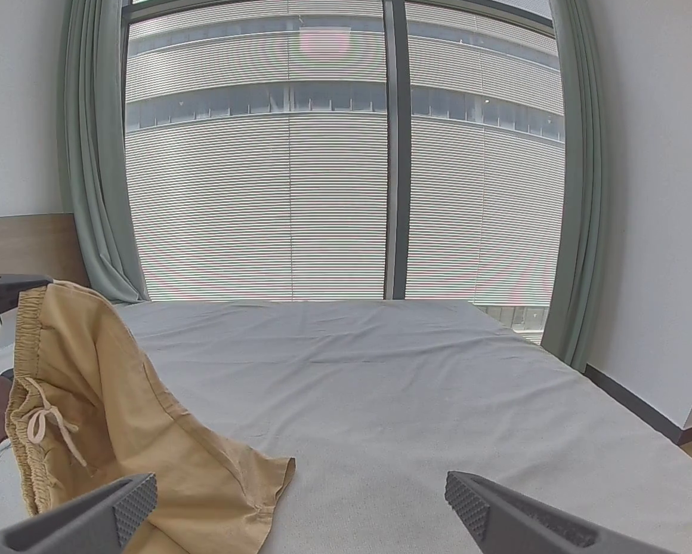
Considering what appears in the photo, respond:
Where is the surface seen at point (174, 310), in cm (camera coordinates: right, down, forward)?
(-75.3, 13.4, 122.6)

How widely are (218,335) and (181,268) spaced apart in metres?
0.699

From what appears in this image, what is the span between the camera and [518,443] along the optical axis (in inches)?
18.86

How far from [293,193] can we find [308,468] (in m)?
1.328

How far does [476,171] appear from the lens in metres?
1.512

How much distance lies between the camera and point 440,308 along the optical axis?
4.535 ft

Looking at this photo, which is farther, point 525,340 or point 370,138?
point 370,138

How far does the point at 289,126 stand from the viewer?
57.71 inches

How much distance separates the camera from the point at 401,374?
0.750 meters

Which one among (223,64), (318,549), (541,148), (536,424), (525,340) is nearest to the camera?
(318,549)

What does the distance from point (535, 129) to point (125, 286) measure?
7.457 ft

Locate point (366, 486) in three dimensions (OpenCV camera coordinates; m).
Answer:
(0.038, 0.295, 0.381)

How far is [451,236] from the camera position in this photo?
1.547 m

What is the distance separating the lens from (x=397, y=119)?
141.1 cm

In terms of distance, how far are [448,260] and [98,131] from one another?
6.019 ft

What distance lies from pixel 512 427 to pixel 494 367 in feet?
0.950

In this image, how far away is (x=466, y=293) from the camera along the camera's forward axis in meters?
1.595

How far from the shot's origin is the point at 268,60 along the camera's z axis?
139.6 centimetres

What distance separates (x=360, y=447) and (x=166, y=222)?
1.440 m

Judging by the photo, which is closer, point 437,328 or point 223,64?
point 437,328

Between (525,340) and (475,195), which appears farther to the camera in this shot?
(475,195)

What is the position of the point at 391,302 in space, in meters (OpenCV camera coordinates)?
(0.214, 0.117, 1.444)

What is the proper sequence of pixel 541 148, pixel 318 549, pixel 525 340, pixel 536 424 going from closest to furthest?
pixel 318 549 < pixel 536 424 < pixel 525 340 < pixel 541 148
